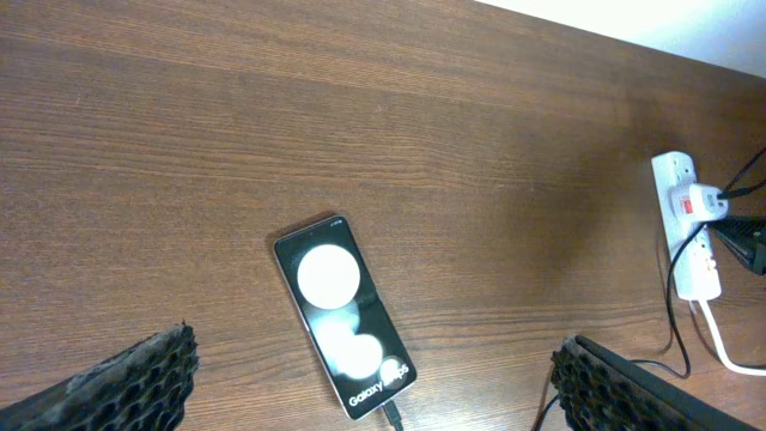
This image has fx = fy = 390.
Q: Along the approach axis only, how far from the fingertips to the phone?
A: 0.195 meters
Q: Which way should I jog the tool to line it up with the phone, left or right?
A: Left
